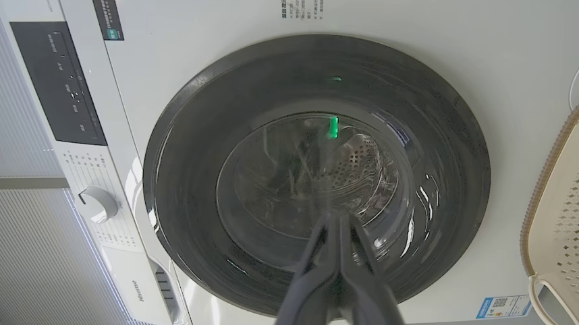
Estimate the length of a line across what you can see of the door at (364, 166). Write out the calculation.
Actual span ≈ 43.2 cm
Opposite edges: (144, 192), (487, 152)
Span in pixels = √((487 − 144)² + (192 − 152)²) = 345 px
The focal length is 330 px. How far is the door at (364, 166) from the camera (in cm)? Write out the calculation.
Depth = focal length × actual span ÷ span in pixels = 330 × 43.2 ÷ 345 = 41.3 cm
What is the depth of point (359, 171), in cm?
49.9
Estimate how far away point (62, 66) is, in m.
0.362
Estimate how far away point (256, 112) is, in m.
0.386
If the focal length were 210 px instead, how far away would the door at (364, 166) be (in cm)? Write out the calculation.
Depth = focal length × actual span ÷ span in pixels = 210 × 43.2 ÷ 345 = 26.3 cm
